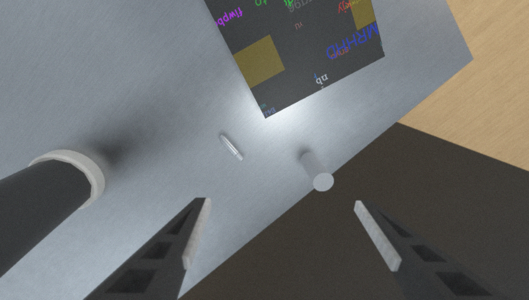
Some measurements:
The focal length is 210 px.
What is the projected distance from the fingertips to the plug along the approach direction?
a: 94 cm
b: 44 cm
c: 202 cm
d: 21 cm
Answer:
d: 21 cm
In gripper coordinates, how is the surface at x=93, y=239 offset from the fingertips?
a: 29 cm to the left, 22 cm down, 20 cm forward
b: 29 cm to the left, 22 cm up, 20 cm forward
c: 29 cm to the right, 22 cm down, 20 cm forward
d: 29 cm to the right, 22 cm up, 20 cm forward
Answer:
a: 29 cm to the left, 22 cm down, 20 cm forward
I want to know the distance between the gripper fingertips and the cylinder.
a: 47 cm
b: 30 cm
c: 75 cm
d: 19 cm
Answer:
d: 19 cm
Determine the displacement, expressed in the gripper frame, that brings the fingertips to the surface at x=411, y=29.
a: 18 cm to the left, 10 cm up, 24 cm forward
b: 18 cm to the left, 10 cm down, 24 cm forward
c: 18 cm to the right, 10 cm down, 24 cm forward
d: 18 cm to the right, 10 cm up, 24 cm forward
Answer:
d: 18 cm to the right, 10 cm up, 24 cm forward
